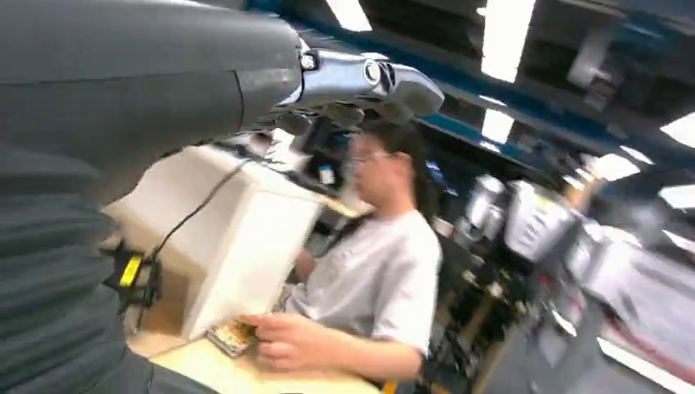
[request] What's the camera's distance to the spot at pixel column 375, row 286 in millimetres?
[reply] 782 millimeters
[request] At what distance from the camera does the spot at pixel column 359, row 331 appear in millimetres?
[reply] 783 millimeters
